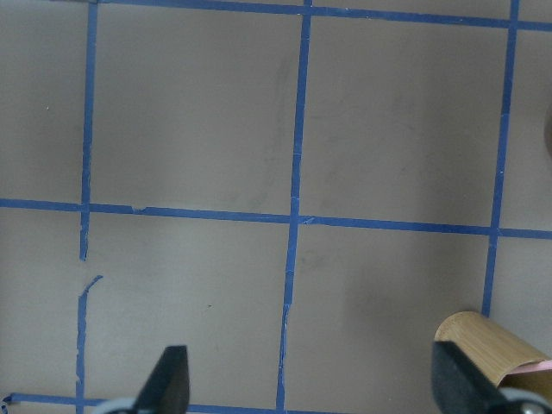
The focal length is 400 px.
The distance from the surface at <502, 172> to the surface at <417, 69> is 0.156m.
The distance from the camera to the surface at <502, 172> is 0.467m.
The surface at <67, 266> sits 0.475m from the camera.
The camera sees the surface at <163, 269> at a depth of 0.475m.
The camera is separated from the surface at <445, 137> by 0.463m.
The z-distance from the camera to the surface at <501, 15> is 0.450m.
